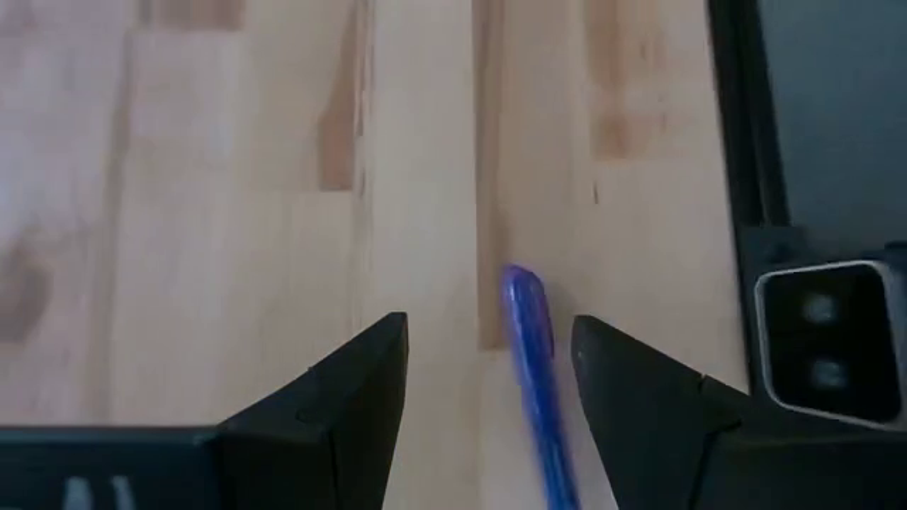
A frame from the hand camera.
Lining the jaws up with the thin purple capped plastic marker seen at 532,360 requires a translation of one inch to the right and one inch down.
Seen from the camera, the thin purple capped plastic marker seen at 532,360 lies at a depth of six inches.
